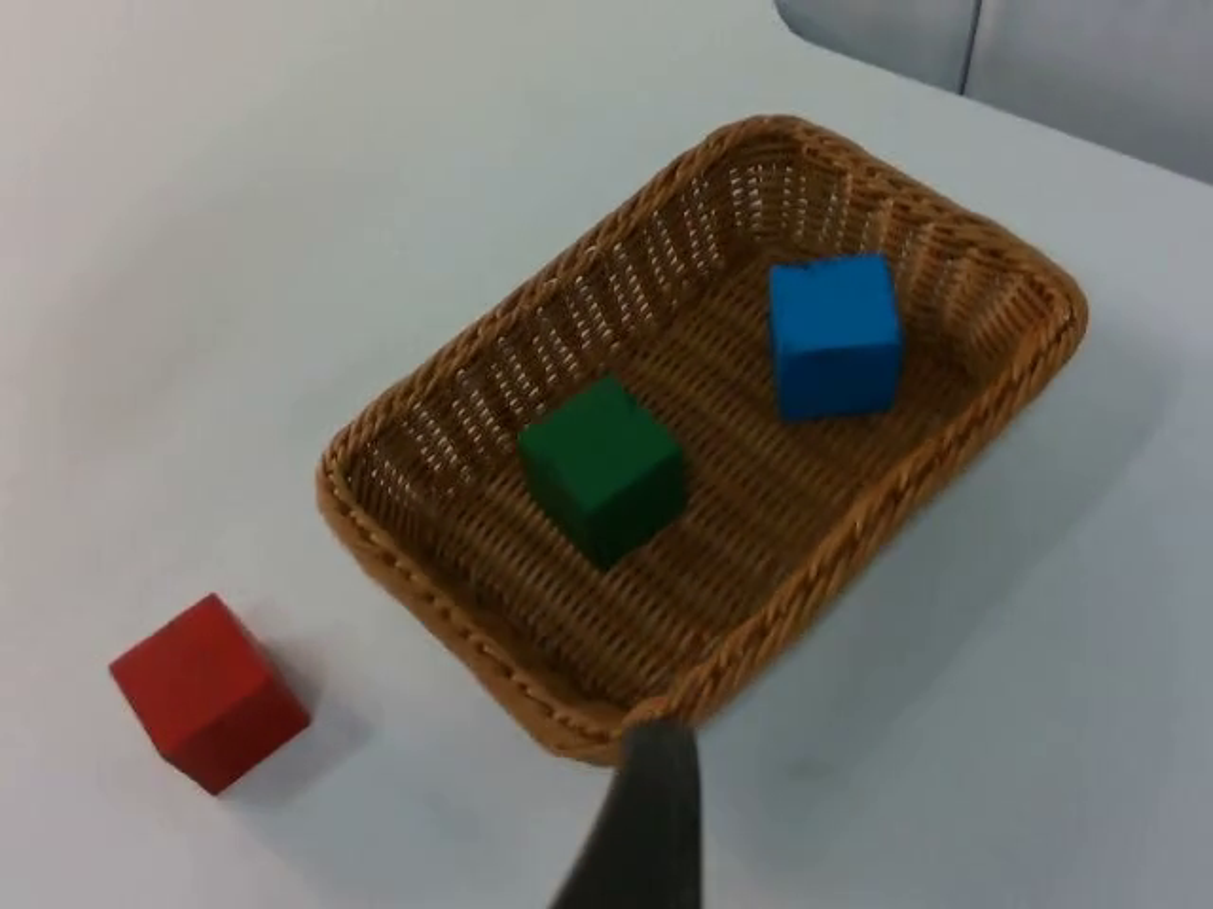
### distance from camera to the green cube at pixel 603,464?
~45.9 cm

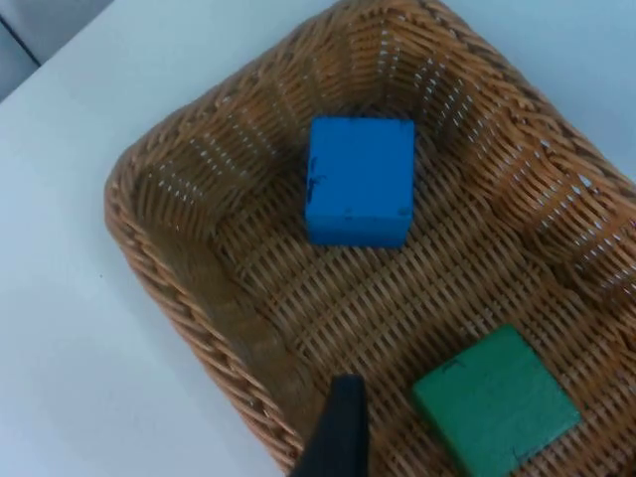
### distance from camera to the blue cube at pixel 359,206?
~27.8 cm

